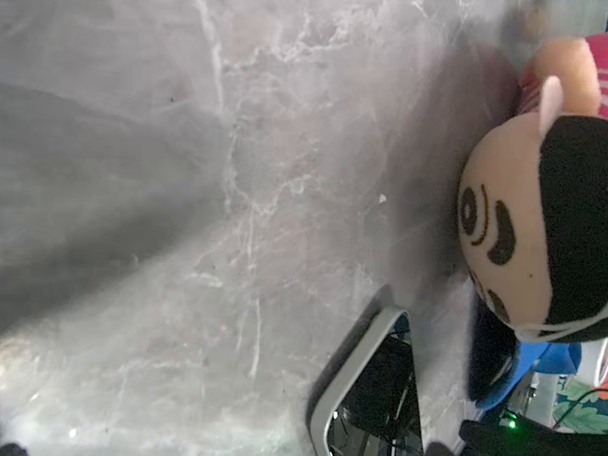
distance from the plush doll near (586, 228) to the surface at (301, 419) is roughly 0.14 metres
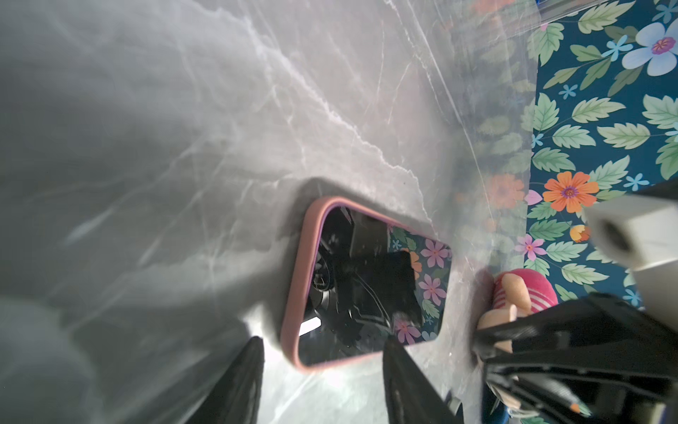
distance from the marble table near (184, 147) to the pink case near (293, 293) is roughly 0.07 metres
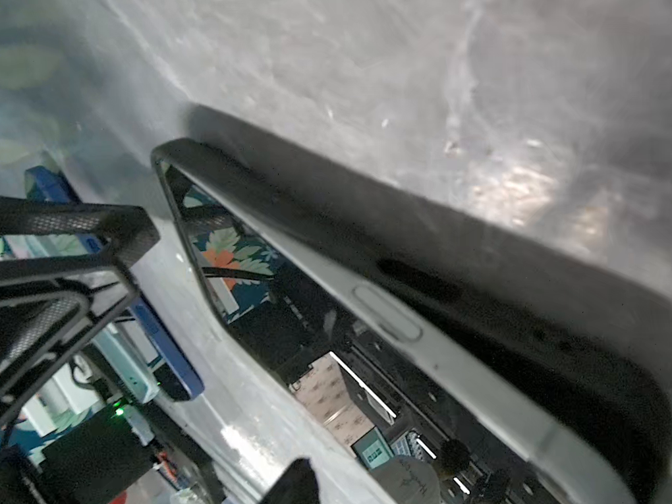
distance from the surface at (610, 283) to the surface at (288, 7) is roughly 0.08 metres
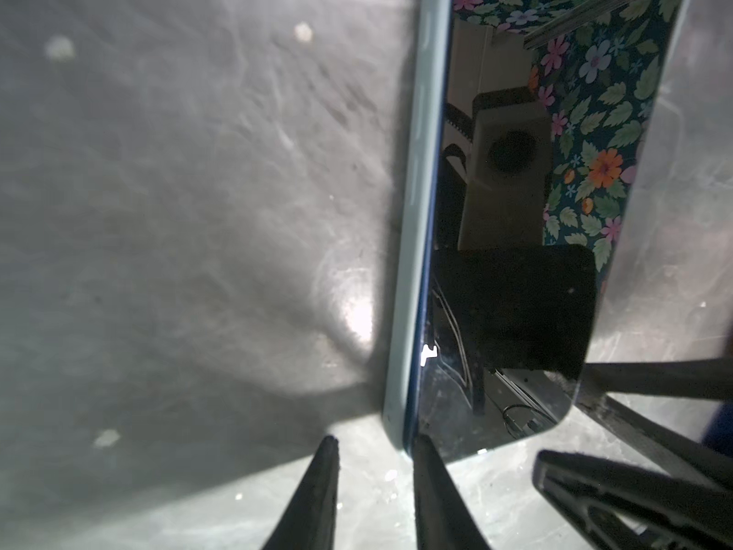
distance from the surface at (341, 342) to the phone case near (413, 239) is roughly 0.03 metres
